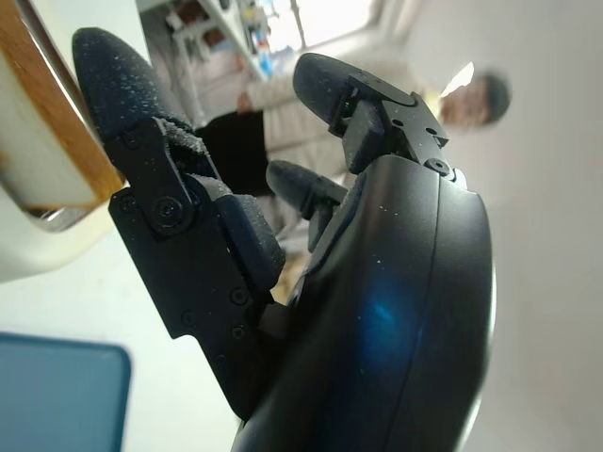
**Question:** closer to camera: pixel (246,366) or pixel (526,395)?
**Answer:** pixel (246,366)

**Question:** closer to camera: pixel (315,20) or pixel (498,195)?
**Answer:** pixel (498,195)

**Question:** closer to camera: pixel (20,369) or pixel (166,253)?
**Answer:** pixel (166,253)

**Question:** Estimate the camera's range to pixel (60,253). Use m. A rough figure will do.
**Answer:** 0.15 m

